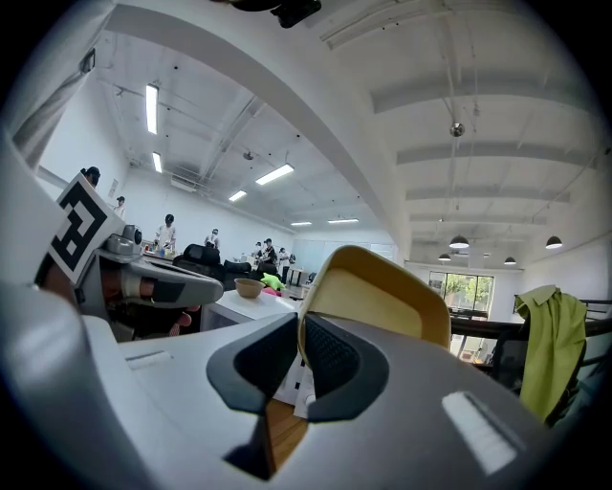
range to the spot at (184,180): 3796 millimeters
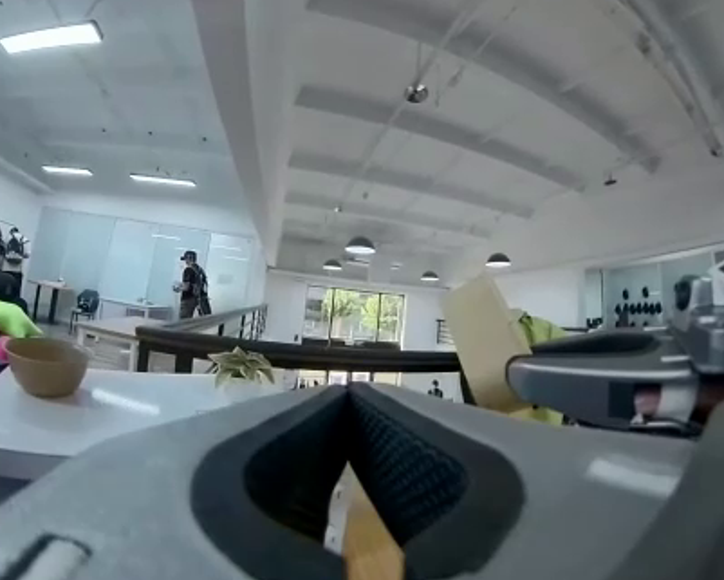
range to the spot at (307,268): 5819 millimeters
